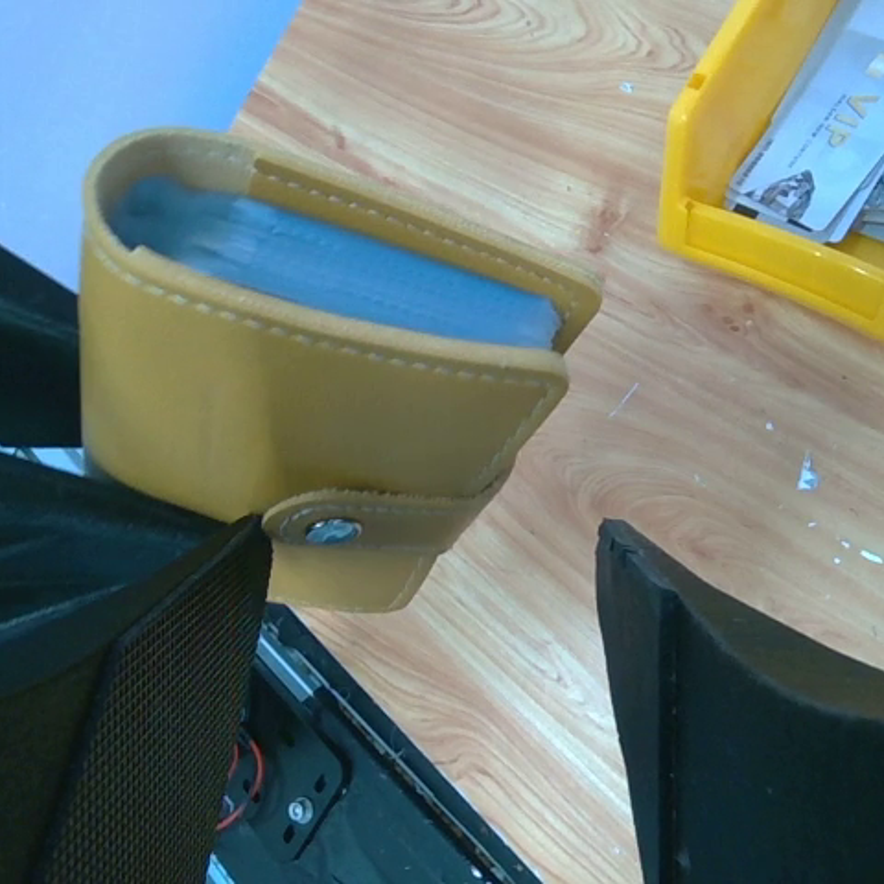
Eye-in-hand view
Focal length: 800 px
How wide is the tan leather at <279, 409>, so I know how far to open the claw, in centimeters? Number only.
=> 6.9
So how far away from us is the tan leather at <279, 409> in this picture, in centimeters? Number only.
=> 11.6
